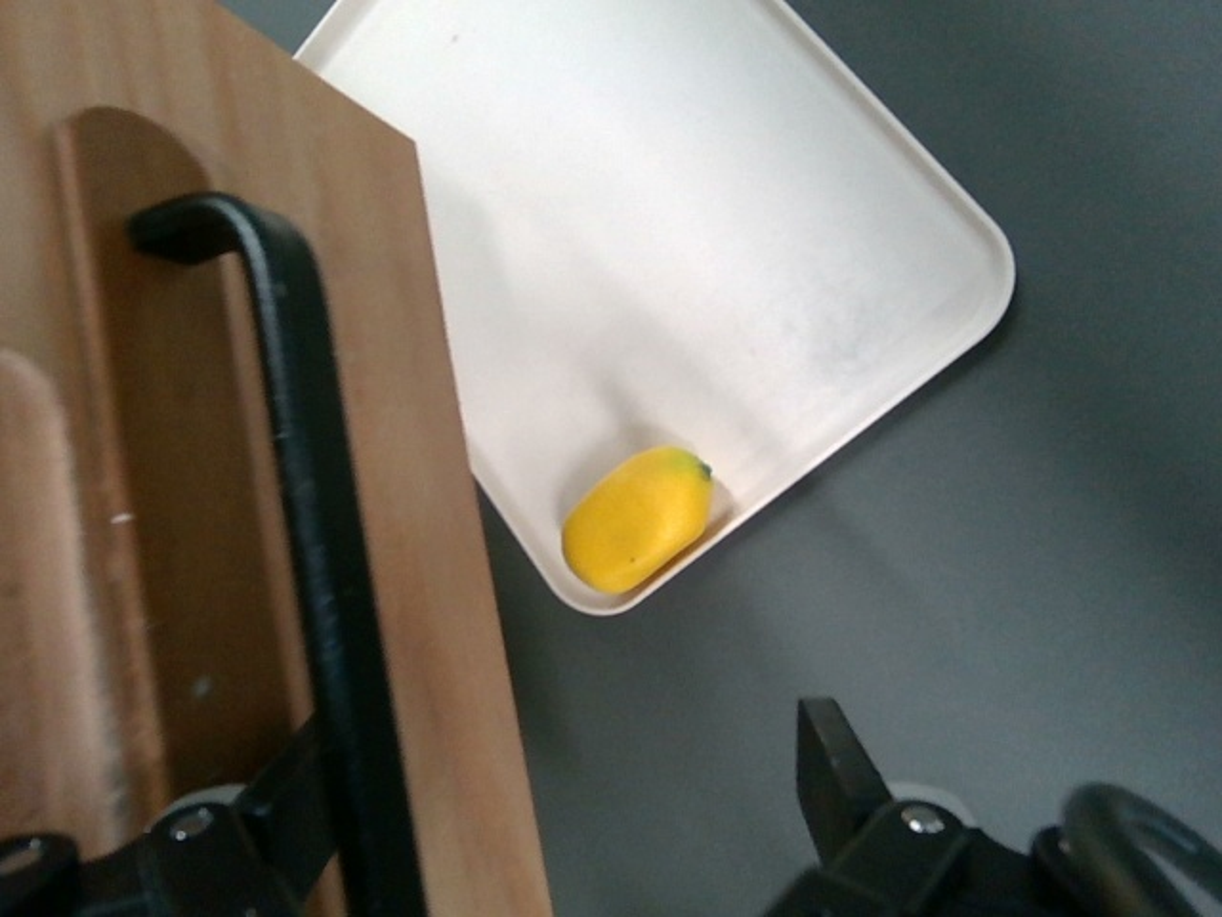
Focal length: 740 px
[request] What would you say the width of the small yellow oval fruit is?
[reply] 5.0 cm
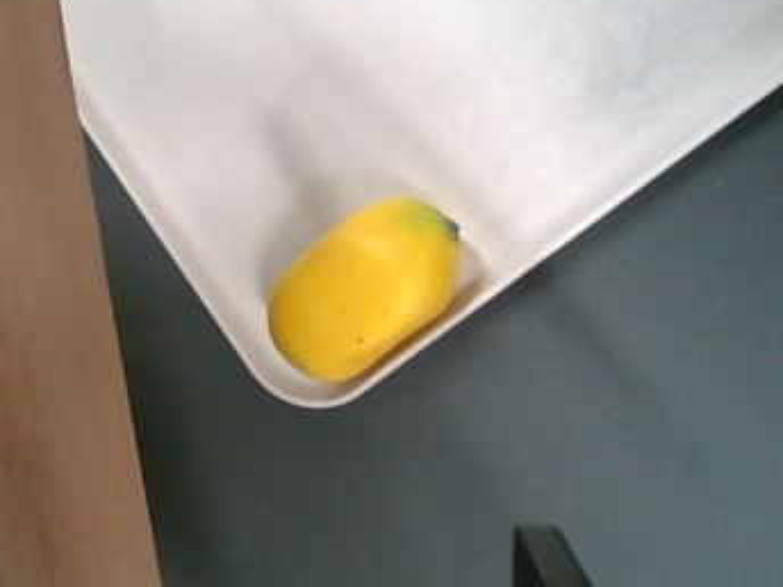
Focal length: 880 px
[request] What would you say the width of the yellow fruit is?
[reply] 4.9 cm
